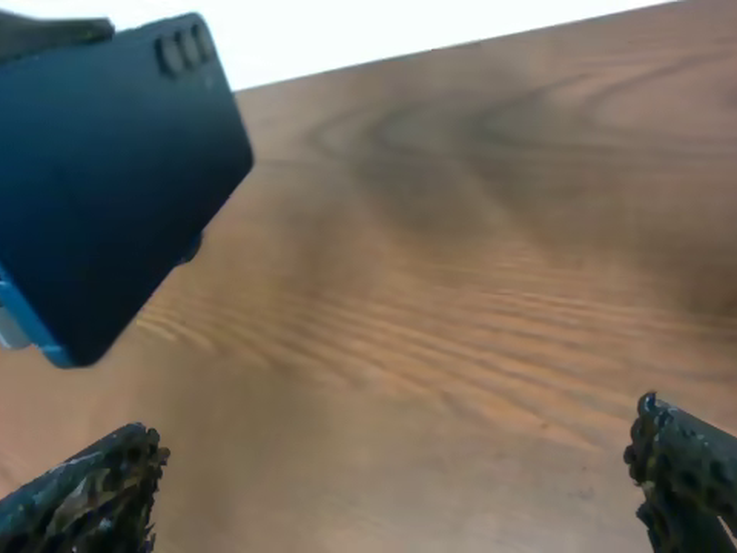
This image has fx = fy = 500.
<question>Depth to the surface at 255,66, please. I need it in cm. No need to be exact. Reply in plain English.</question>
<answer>Relative to the camera, the surface at 255,66 sits at a depth of 62 cm.</answer>
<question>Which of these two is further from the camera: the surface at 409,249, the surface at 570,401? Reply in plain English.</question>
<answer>Between the surface at 409,249 and the surface at 570,401, the one lying at greater depth is the surface at 409,249.</answer>
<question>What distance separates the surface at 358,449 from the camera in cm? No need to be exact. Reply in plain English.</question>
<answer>In this image, the depth of the surface at 358,449 is roughly 35 cm.</answer>
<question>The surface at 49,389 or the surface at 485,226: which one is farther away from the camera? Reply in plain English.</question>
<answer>In terms of distance to the camera, between the surface at 49,389 and the surface at 485,226 the larger belongs to the surface at 49,389.</answer>
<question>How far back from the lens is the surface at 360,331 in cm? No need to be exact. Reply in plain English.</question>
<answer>From where the picture was taken, the surface at 360,331 is about 40 cm away.</answer>
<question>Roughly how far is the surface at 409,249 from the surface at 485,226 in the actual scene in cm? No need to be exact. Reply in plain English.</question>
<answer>distance from the surface at 409,249 to the surface at 485,226 is roughly 7 cm</answer>
